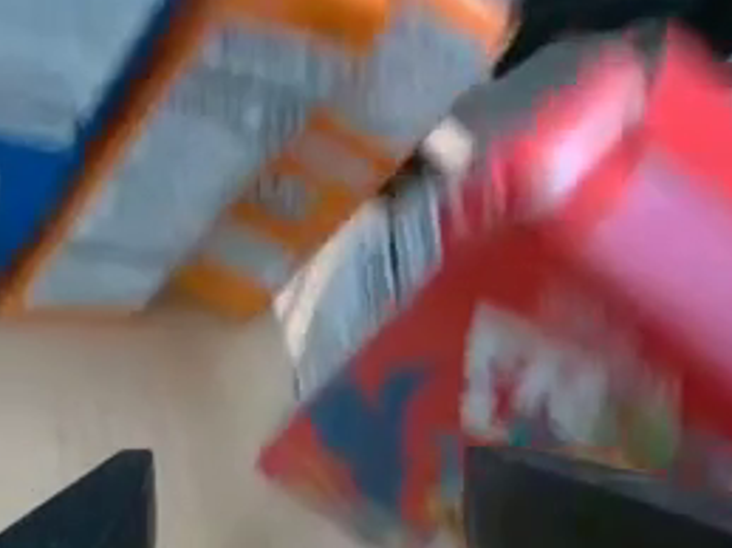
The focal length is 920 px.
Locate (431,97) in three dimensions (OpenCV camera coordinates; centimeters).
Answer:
(1.4, -4.2, 22.6)

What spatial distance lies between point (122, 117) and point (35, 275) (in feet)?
0.170

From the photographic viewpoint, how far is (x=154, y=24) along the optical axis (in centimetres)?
16.6

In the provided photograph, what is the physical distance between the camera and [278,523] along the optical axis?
0.248 m

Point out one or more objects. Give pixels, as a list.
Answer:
- box (671,298)

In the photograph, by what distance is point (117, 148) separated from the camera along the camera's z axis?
189 millimetres

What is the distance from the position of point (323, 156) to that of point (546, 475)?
158mm

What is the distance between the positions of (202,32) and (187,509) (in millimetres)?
122

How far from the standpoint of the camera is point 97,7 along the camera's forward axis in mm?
156

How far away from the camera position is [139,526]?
0.090 metres

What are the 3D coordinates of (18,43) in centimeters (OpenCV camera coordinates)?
(-6.1, -4.1, 15.6)

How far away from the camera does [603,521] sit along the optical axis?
3.10 inches

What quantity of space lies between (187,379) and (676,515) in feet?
0.655

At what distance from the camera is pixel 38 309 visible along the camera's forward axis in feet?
0.736

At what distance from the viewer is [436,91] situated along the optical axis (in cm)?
22.5
